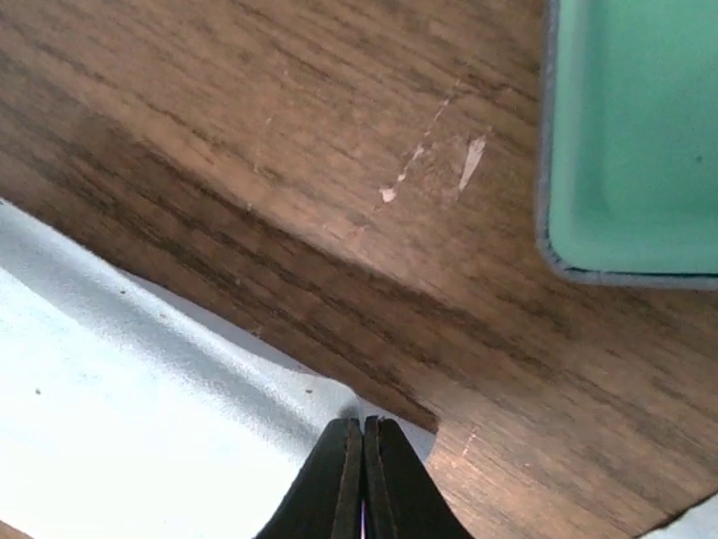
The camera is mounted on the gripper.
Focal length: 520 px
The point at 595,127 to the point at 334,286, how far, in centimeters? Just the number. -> 6.2
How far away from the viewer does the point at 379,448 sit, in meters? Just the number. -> 0.080
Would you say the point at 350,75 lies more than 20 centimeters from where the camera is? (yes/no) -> no
